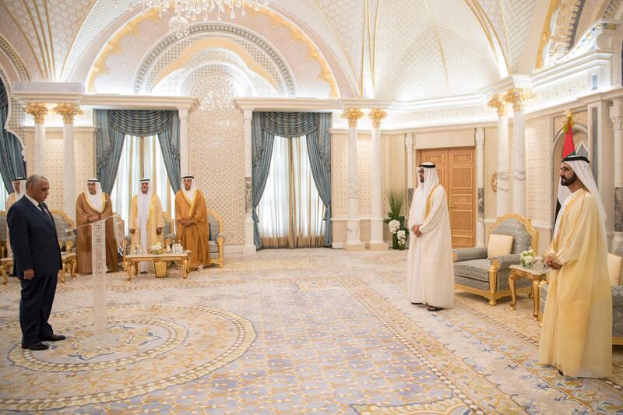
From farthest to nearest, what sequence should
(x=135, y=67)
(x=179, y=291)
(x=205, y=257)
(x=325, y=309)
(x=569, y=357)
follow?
(x=135, y=67), (x=205, y=257), (x=179, y=291), (x=325, y=309), (x=569, y=357)

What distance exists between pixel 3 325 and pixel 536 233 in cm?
627

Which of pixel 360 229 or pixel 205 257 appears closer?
pixel 205 257

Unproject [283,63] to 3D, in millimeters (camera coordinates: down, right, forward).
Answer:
(-3314, -654, 10711)

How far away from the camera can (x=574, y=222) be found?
3492mm

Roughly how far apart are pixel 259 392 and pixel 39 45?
29.9ft

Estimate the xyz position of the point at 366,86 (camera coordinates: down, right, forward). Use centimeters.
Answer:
(-280, 127, 1080)

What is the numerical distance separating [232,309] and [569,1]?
7.33 meters

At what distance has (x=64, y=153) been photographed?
9398 mm

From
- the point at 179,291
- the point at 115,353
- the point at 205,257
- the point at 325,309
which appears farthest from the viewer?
the point at 205,257

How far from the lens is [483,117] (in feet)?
33.2

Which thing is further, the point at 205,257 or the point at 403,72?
the point at 403,72

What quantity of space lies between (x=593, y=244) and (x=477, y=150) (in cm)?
707

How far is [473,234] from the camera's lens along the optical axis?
1037 centimetres

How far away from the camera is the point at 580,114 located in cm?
745

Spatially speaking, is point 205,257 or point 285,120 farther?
point 285,120

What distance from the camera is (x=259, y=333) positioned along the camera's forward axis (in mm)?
4602

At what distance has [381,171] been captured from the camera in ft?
36.5

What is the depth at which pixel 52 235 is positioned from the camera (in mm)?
4430

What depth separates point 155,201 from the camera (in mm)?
8477

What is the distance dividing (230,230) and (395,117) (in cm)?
473

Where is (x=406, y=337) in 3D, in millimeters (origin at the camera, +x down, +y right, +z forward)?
(1245, 913, 4457)

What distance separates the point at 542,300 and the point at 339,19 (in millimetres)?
7721
